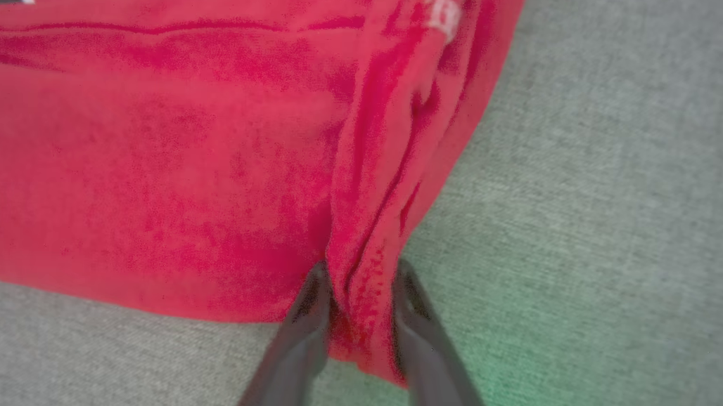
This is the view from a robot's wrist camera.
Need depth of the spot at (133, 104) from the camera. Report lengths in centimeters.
8.9 cm

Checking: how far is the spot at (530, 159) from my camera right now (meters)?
0.094 m

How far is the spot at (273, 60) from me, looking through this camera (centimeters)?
8.9 cm

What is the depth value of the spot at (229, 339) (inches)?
3.7 in

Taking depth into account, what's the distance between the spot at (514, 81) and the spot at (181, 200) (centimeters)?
9.6 cm

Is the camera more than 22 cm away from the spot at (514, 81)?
No

